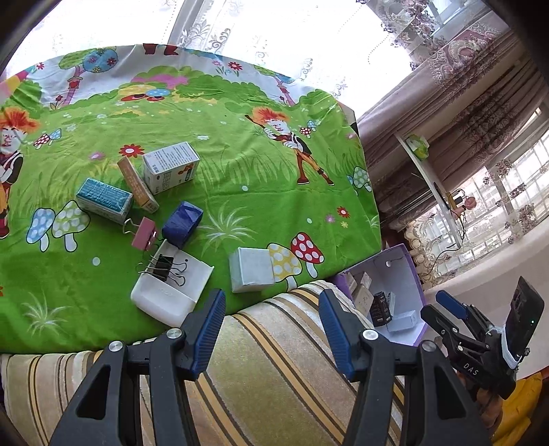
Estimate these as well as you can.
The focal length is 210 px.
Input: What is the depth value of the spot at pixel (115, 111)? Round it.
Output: 0.26 meters.
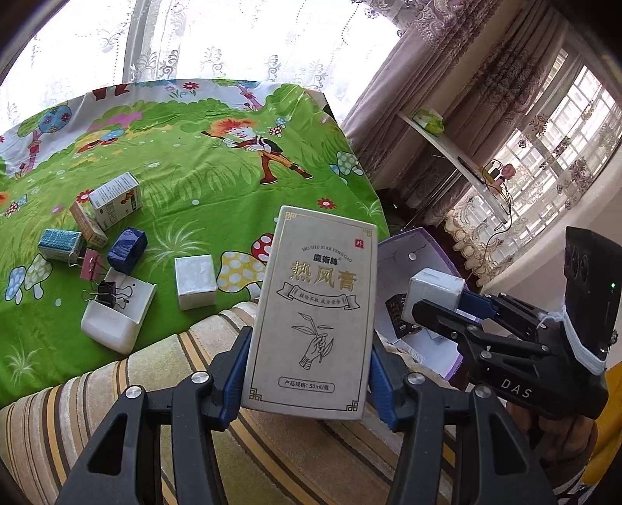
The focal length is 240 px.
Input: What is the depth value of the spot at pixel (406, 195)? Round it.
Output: 1.64 meters.
